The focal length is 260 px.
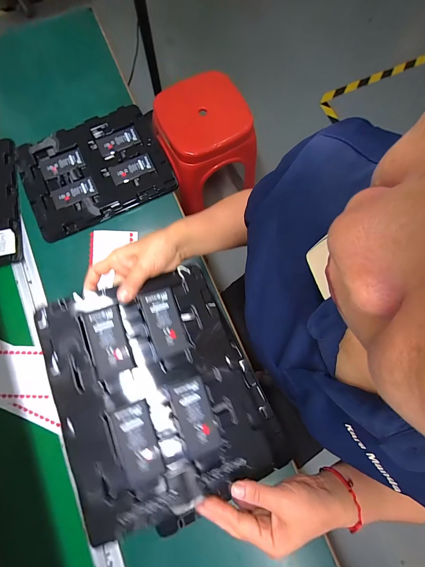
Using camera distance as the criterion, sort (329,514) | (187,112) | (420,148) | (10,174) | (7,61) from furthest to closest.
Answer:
1. (187,112)
2. (7,61)
3. (10,174)
4. (329,514)
5. (420,148)

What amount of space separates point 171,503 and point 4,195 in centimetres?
60.4

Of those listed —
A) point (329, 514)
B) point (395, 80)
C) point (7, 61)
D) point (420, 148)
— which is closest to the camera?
point (420, 148)

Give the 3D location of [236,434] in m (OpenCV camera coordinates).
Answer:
(0.029, 0.185, 0.324)

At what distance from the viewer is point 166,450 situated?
31.5cm

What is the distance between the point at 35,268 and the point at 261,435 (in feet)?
1.584

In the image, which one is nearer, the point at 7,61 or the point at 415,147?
the point at 415,147

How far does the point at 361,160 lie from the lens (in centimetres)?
21.4

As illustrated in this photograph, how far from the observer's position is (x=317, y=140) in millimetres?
243

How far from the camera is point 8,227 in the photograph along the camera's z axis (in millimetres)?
502

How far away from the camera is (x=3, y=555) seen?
0.473m

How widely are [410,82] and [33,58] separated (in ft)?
6.075

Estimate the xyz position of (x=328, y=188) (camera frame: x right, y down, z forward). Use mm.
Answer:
(100, -82, 228)

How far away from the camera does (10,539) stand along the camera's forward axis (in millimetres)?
491

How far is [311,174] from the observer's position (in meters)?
0.239

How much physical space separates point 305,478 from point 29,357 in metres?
0.471

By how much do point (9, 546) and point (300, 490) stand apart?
56.8cm

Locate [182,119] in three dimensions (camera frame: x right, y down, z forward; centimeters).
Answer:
(-10.2, -55.2, 88.9)

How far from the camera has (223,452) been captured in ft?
1.054

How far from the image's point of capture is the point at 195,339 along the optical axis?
351mm

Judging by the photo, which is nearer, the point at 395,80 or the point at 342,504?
the point at 342,504

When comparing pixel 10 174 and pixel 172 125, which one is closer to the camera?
pixel 10 174

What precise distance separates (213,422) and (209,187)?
3.844ft
